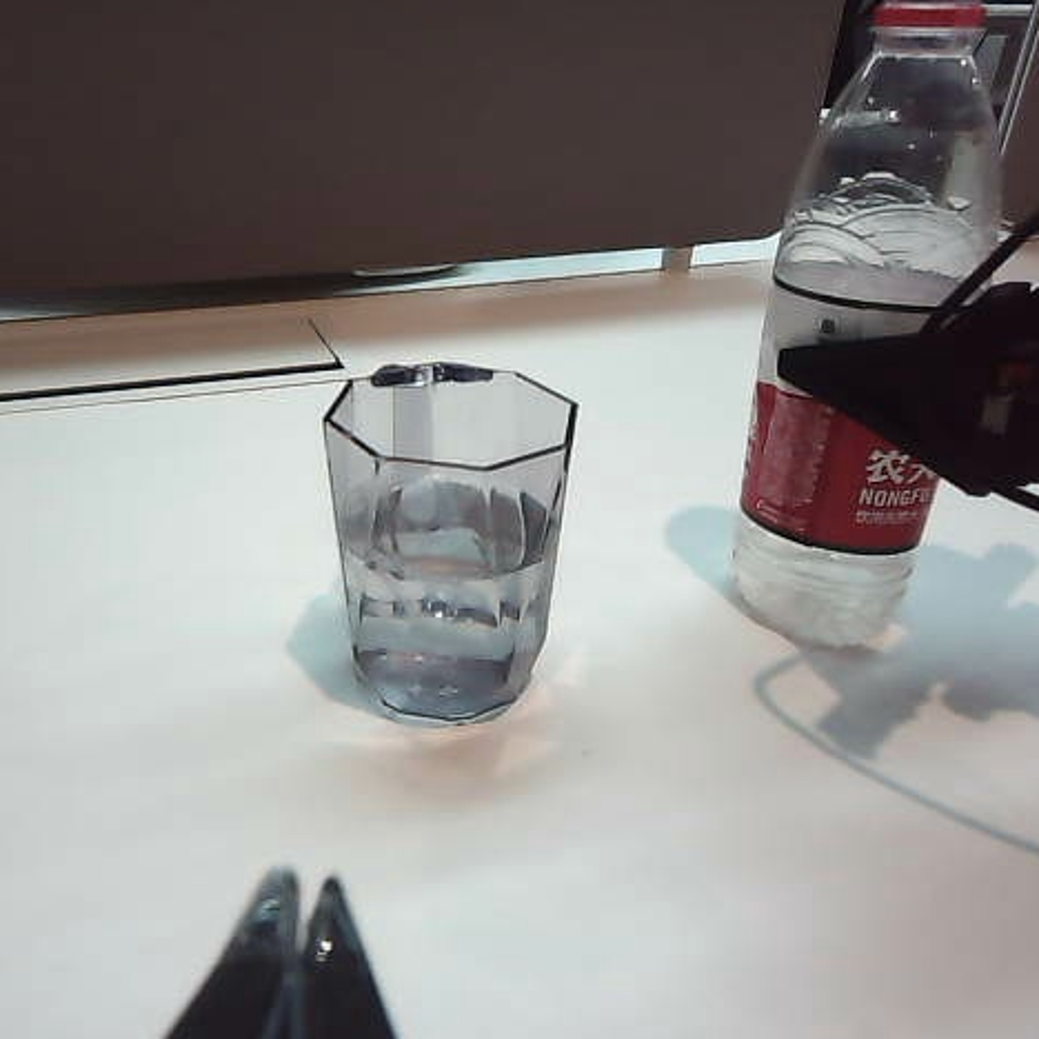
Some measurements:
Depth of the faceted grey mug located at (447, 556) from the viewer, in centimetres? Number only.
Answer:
30.4
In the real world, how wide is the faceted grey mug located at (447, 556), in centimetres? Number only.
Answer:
7.0
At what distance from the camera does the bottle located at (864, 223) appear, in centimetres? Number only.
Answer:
31.7
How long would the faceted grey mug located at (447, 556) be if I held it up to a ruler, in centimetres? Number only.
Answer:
12.3
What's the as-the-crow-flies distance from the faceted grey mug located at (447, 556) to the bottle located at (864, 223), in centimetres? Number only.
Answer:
16.8
